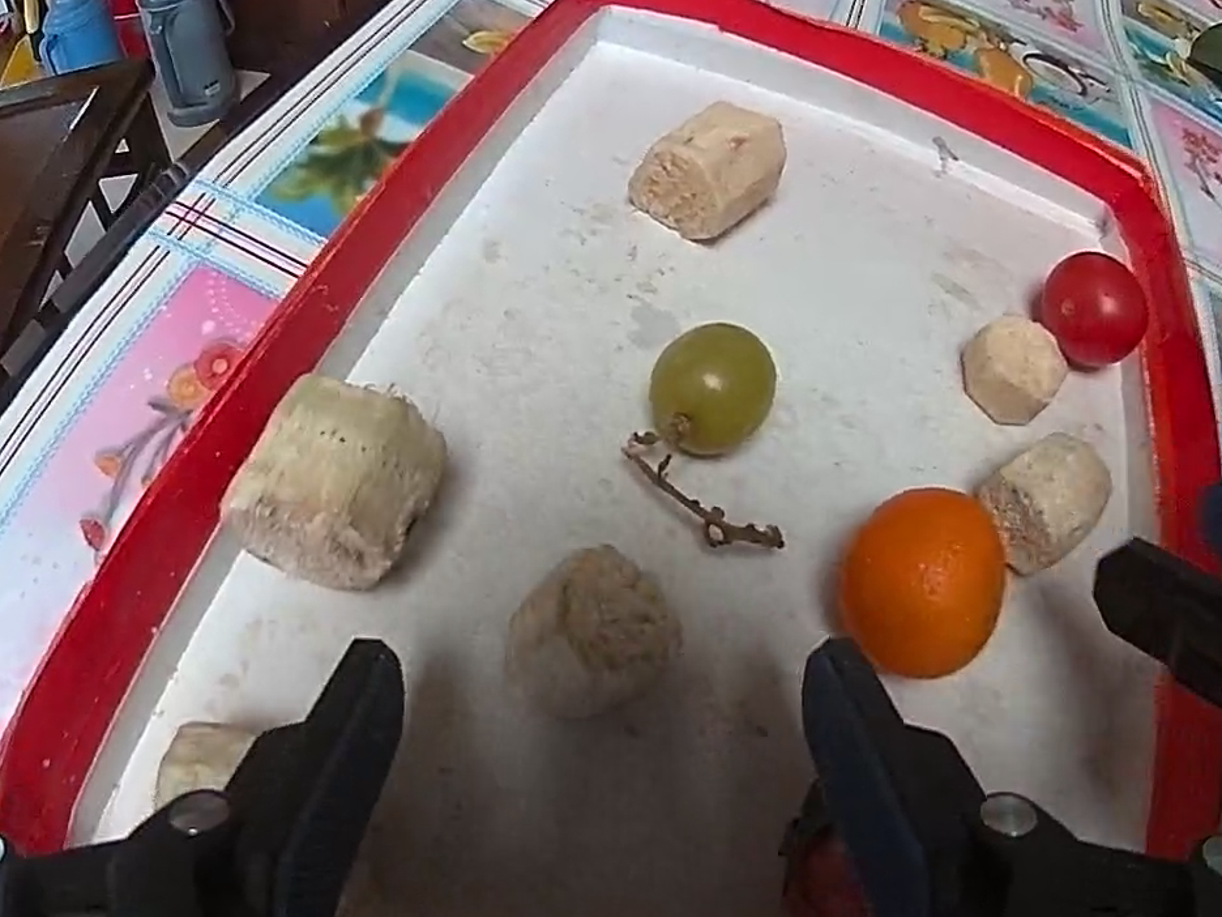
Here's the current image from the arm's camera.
Query: Edge to edge, how wide is the green fruit at (716,379)? I need it in inches.
Result: 1.0
Query: Tell me how far into the scene the green fruit at (716,379) sits, measured from the camera. I need it in inches.
Result: 6.1
Query: Camera-to-red tomato at (1093,308) range? I need it in inches.
Result: 7.0
